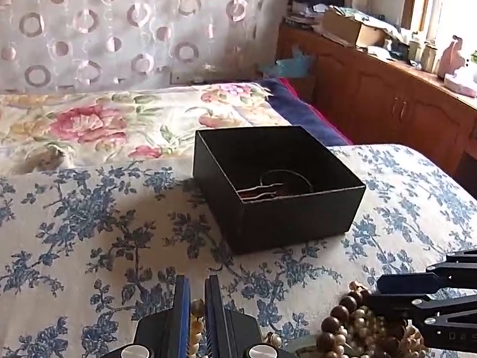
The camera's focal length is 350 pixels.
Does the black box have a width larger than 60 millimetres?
yep
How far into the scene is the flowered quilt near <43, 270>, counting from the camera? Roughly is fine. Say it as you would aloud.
two hundred sixty-two millimetres
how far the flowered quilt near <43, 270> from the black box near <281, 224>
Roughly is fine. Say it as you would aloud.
two hundred one millimetres
